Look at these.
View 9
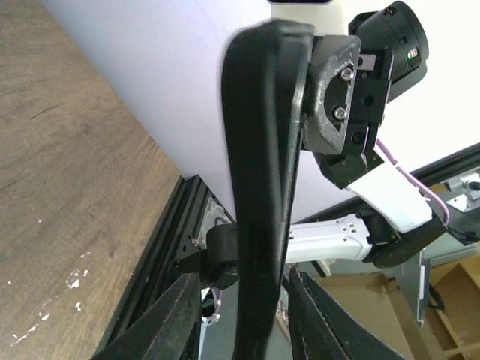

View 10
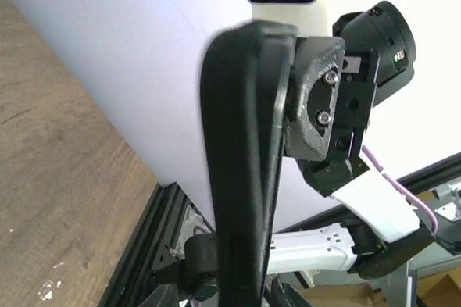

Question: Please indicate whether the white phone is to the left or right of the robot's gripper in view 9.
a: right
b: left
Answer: a

